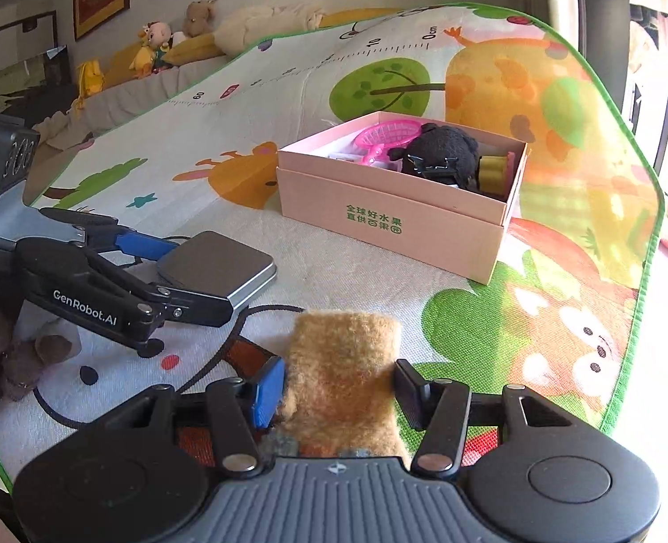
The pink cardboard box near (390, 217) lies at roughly 249 mm from the camera.
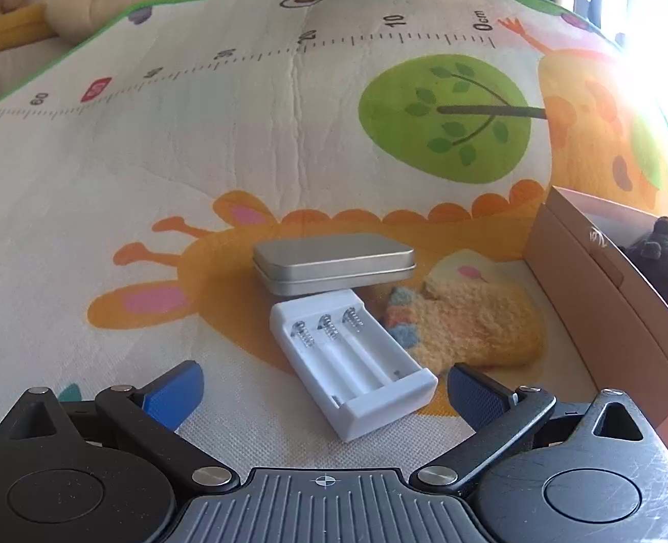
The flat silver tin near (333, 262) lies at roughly 204 mm from the camera.
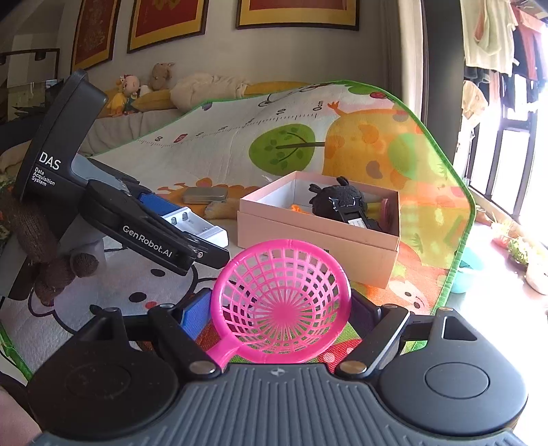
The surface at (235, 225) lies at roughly 409 mm from the camera.
